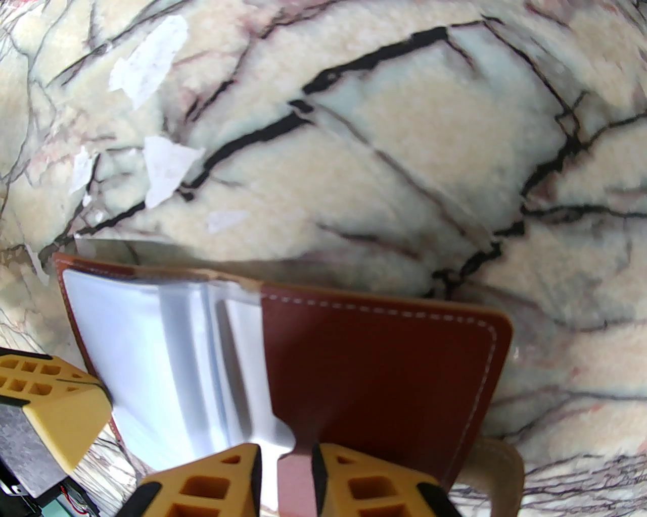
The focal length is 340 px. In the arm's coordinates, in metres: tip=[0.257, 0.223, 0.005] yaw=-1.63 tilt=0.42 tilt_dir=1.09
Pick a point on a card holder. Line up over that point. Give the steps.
Card holder: at (385, 369)
Going straight down, the gripper lands at: (299, 429)
Error right in the picture ≈ 0.021 m
Error up in the picture ≈ 0.028 m
Picture right, in the arm's axes = (cos(yaw), sin(yaw)) = (cos(-1.63), sin(-1.63)) = (-0.059, -0.998)
Picture up, in the arm's axes = (-sin(yaw), cos(yaw)) = (0.998, -0.059)
Move = error right · picture right + error up · picture up = 0.021 · (-0.059, -0.998) + 0.028 · (0.998, -0.059) = (0.027, -0.023) m
New position = tip + move = (0.257, 0.223) + (0.027, -0.023) = (0.284, 0.200) m
Length of the move = √(0.027² + (-0.023)²) = 0.035 m
Lined up already (within 0.02 m)? 0.035 ≥ 0.02, so no
